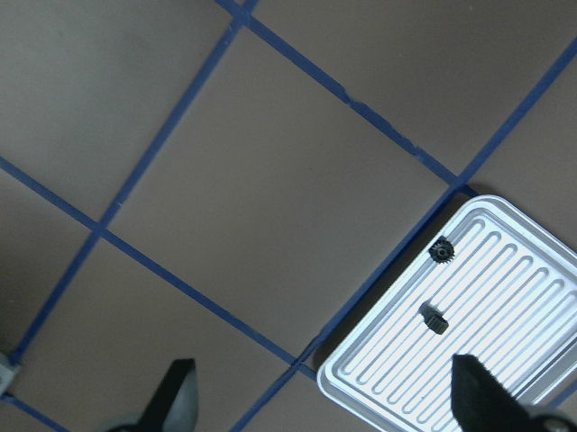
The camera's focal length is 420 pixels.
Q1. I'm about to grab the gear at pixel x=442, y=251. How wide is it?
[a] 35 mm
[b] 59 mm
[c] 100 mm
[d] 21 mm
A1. d

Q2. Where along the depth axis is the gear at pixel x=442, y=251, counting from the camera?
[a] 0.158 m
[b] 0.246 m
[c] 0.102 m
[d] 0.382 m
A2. d

